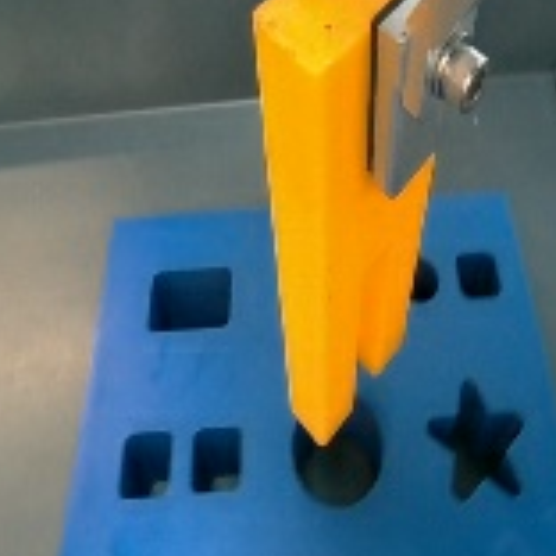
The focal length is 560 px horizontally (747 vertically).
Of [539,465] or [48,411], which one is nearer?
[539,465]

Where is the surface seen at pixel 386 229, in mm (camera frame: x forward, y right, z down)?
(170, 34, -11)

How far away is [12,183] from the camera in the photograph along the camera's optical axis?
0.41 metres

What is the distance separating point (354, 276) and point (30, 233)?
29.7cm

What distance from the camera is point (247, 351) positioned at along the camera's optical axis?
0.29 metres

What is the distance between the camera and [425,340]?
27.9 centimetres

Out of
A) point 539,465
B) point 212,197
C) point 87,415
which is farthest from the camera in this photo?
point 212,197

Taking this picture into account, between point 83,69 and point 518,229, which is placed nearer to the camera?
point 518,229

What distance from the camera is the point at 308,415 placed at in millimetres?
226

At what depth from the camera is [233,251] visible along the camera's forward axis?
31.3 centimetres

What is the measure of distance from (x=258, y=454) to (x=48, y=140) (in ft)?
0.90

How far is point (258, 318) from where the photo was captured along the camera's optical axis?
0.29 m

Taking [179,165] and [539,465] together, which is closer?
[539,465]

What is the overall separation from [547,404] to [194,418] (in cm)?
17.0

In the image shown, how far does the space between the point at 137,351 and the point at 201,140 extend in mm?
166

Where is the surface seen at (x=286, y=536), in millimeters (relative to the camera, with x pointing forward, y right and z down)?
(246, 4, 84)

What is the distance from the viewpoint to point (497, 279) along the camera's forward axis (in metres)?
0.29

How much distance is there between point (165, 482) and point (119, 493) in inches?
1.66

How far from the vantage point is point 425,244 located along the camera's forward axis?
0.998 ft

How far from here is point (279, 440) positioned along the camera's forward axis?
0.26m

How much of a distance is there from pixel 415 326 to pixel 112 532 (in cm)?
15.9

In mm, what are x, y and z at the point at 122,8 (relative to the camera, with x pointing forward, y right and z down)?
(399, -109, -144)

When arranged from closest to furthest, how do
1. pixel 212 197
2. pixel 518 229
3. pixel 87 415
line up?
pixel 87 415, pixel 518 229, pixel 212 197
